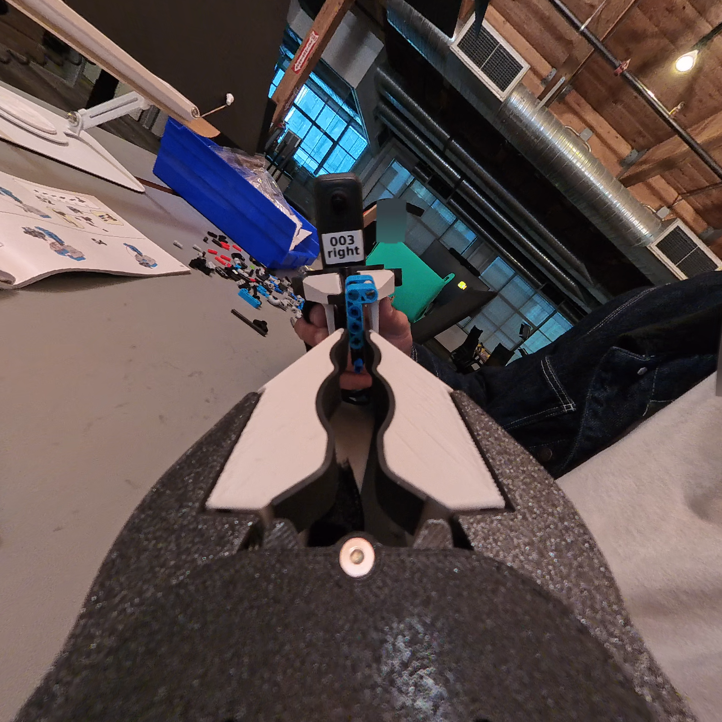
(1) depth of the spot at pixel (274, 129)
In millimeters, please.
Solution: 3658 millimeters.
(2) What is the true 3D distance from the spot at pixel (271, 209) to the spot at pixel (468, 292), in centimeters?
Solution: 102.8 centimeters.
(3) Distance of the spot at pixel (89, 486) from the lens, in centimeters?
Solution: 14.0 centimeters.
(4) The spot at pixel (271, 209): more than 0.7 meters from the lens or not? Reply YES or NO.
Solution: NO.
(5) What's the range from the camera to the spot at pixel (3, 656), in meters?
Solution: 0.094 meters.
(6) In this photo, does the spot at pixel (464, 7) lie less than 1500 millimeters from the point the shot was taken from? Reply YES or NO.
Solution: NO.
